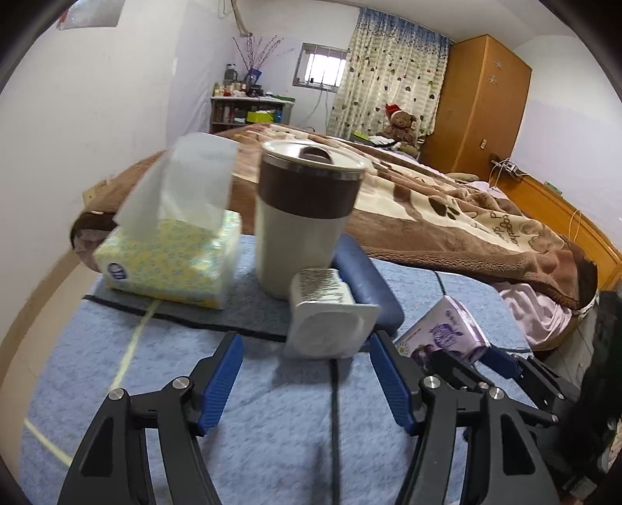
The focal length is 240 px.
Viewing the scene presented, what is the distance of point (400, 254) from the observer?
1.233 feet

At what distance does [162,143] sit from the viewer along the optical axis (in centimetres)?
123.4

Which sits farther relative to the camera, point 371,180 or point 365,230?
point 371,180

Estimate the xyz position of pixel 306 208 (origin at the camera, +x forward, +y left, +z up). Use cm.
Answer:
(15.5, 0.1, 4.2)

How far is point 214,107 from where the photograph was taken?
168.6 cm

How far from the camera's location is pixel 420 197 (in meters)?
0.710

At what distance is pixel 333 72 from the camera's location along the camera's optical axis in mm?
1764

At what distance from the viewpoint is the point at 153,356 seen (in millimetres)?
143

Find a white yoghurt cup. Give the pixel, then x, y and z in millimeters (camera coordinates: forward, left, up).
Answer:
[327,330], at (150, -12, -38)

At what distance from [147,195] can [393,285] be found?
0.256 m

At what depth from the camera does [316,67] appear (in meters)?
1.747

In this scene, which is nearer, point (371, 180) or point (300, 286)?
point (300, 286)

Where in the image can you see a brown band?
[307,218]

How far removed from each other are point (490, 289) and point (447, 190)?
2.621ft

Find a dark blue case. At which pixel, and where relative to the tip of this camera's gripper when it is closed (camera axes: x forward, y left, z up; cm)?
[366,280], offset (9.8, -5.6, 2.7)

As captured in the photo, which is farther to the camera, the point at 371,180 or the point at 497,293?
the point at 371,180

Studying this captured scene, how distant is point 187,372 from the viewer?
0.469 feet

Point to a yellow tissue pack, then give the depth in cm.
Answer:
(171, 264), 15.7 cm

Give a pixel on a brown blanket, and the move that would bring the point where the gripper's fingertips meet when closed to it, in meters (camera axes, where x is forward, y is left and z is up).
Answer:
[447, 202], offset (0.623, -0.518, 0.294)

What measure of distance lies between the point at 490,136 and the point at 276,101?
1834mm

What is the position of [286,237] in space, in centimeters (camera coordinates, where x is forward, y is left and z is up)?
(17.1, 1.6, 2.5)

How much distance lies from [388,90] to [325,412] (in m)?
2.623

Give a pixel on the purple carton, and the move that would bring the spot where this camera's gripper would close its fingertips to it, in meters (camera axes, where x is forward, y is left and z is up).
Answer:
[447,330], offset (0.011, -0.096, -0.006)
